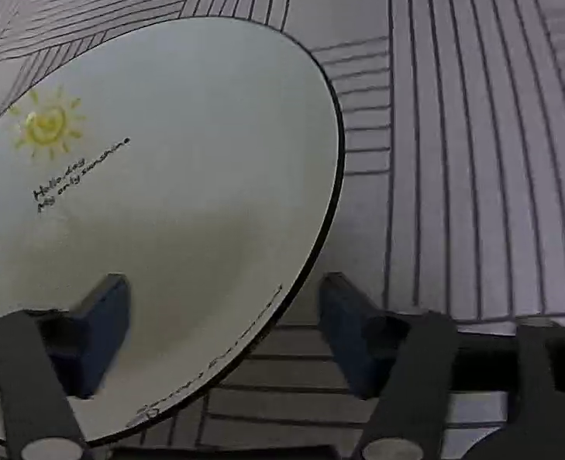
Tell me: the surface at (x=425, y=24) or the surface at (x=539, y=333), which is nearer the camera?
Should be the surface at (x=539, y=333).
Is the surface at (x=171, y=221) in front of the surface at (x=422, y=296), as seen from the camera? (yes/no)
no
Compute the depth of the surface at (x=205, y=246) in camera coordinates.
It's 0.199 m away.
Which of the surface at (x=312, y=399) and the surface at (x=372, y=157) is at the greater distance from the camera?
Farther: the surface at (x=372, y=157)
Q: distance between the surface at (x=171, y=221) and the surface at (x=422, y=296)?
0.100 m
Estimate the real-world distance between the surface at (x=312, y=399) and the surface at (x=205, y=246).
They're about 0.069 m apart.
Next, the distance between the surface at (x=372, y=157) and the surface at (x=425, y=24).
0.073 m or so.
